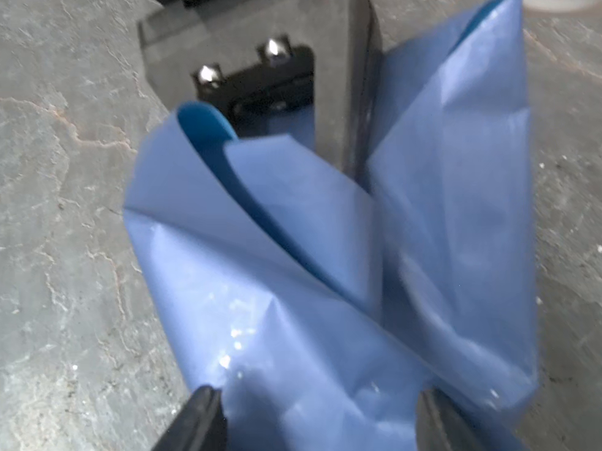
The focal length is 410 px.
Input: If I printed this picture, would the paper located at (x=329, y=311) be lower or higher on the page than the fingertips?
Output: higher
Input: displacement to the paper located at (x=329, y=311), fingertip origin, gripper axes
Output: 0.0 in right, 0.9 in up, 0.2 in forward
